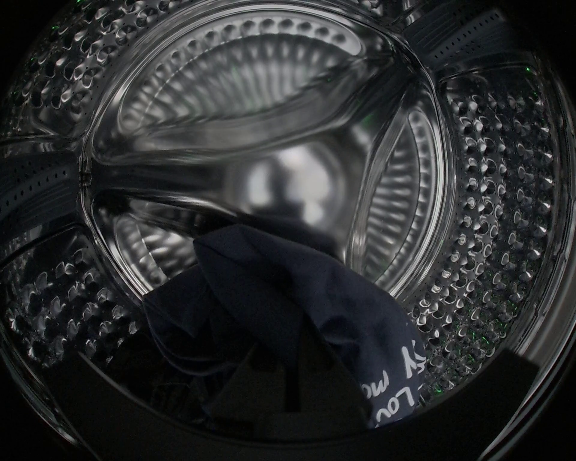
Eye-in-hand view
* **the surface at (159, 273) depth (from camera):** 6.1 inches
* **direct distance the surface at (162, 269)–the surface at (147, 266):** 1.0 inches
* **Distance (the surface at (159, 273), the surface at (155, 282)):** 0.7 inches
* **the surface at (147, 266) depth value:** 5.8 inches
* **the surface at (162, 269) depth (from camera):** 5.9 inches
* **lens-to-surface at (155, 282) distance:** 6.1 inches
